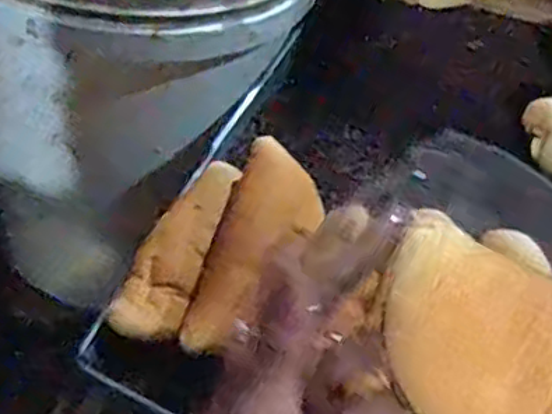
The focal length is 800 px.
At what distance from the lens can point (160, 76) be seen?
0.572 metres

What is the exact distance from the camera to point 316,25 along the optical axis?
655 millimetres

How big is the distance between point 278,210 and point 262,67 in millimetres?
138

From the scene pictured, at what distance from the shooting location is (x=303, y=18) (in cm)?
64.6

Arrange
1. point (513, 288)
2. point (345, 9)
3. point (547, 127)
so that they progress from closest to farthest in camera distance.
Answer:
1. point (513, 288)
2. point (547, 127)
3. point (345, 9)

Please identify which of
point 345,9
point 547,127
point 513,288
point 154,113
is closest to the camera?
point 513,288

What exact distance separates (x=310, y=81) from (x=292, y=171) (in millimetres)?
129

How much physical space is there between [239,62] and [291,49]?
0.054 meters

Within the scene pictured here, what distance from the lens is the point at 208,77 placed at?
608mm

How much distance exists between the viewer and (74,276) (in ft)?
2.069

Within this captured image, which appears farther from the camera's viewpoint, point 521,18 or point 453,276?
point 521,18

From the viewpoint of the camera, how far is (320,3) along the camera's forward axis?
647 millimetres

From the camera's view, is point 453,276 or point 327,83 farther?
point 327,83

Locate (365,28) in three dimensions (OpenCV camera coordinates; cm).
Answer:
(7.5, -15.0, 66.8)

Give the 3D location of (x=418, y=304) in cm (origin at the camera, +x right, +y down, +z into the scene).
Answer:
(4.9, 3.3, 27.4)

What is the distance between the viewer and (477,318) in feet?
0.865

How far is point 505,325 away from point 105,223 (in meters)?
0.421

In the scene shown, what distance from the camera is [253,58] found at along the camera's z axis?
63.0 centimetres

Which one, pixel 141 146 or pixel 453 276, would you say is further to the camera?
pixel 141 146

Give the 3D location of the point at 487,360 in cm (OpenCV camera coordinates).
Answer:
(6.8, 4.9, 25.8)

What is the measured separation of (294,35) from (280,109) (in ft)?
0.204

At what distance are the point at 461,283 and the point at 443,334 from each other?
19mm

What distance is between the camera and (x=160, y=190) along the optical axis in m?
0.650
